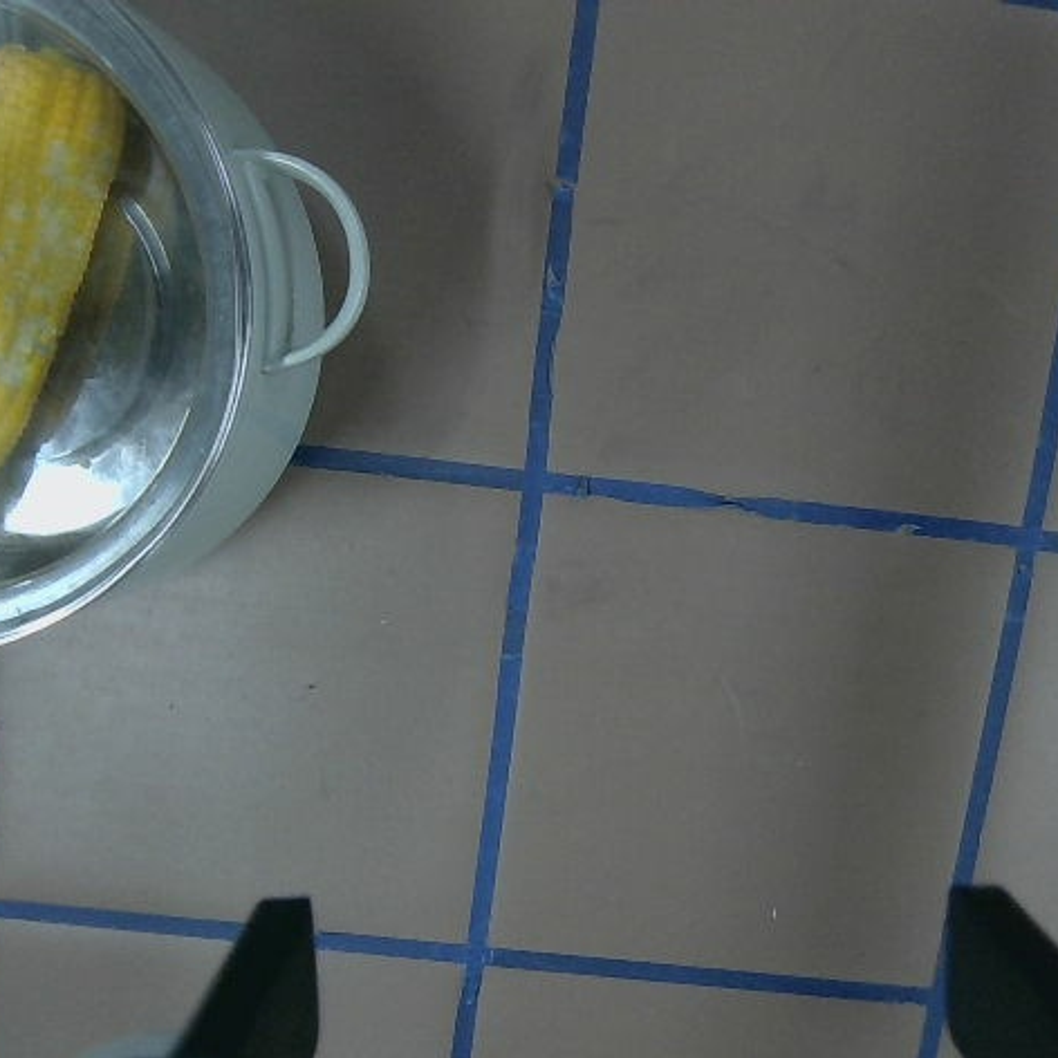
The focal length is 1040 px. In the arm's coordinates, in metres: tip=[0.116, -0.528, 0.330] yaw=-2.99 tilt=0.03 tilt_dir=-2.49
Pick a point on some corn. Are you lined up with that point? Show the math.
Corn: at (41, 144)
Where the gripper would land: (555, 592)
Offset right in the image ≈ -0.181 m
Offset up in the image ≈ 0.181 m
Image right, in the arm's axes = (cos(yaw), sin(yaw)) = (cos(-2.99), sin(-2.99)) = (-0.989, -0.151)
Image up, in the arm's axes = (-sin(yaw), cos(yaw)) = (0.151, -0.989)
Move = offset right × image right + offset up × image up = -0.181 × (-0.989, -0.151) + 0.181 × (0.151, -0.989) = (0.206, -0.152) m
New position = tip + move = (0.116, -0.528) + (0.206, -0.152) = (0.322, -0.680) m
Distance to move = √(0.206² + (-0.152)²) = 0.256 m
Lined up (within 0.02 m)? 0.256 ≥ 0.02, so no
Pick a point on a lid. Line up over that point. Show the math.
Lid: at (86, 270)
Where the gripper would land: (555, 592)
Offset right in the image ≈ -0.183 m
Offset up in the image ≈ 0.143 m
Image right, in the arm's axes = (cos(yaw), sin(yaw)) = (cos(-2.99), sin(-2.99)) = (-0.989, -0.151)
Image up, in the arm's axes = (-sin(yaw), cos(yaw)) = (0.151, -0.989)
Move = offset right × image right + offset up × image up = -0.183 × (-0.989, -0.151) + 0.143 × (0.151, -0.989) = (0.203, -0.114) m
New position = tip + move = (0.116, -0.528) + (0.203, -0.114) = (0.319, -0.642) m
Distance to move = √(0.203² + (-0.114)²) = 0.233 m
Lined up before the move (within 0.02 m)? 0.233 ≥ 0.02, so no
